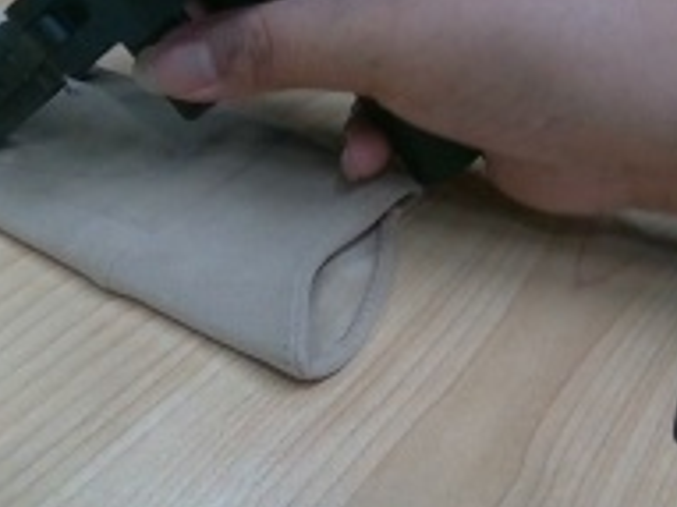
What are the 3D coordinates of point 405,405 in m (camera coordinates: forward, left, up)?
(0.172, -0.014, -0.033)

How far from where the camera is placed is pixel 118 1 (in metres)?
0.175

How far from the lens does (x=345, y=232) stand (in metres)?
0.213

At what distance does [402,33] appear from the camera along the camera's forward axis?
0.182 meters

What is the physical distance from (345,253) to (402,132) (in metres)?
0.038

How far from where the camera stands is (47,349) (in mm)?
173

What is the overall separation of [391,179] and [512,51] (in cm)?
6.1

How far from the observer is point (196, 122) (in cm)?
25.4

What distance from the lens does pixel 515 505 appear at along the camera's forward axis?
0.508ft

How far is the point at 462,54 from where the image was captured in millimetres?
182

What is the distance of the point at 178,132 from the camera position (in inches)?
9.81

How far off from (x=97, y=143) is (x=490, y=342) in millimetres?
136

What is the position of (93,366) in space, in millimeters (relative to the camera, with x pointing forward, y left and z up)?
(170, 56, -26)

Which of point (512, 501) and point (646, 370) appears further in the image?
point (646, 370)

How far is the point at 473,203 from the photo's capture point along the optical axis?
0.239 m

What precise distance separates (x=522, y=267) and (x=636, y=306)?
0.029m

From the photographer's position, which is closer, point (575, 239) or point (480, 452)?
point (480, 452)

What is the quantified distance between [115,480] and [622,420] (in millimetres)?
109

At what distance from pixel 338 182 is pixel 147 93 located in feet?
0.264

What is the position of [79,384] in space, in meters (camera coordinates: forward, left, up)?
(0.165, 0.058, -0.029)

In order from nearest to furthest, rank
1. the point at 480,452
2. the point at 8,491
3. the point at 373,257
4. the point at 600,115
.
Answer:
1. the point at 8,491
2. the point at 480,452
3. the point at 600,115
4. the point at 373,257

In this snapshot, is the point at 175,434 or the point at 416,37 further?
the point at 416,37

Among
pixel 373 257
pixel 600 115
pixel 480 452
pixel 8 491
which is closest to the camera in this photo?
pixel 8 491
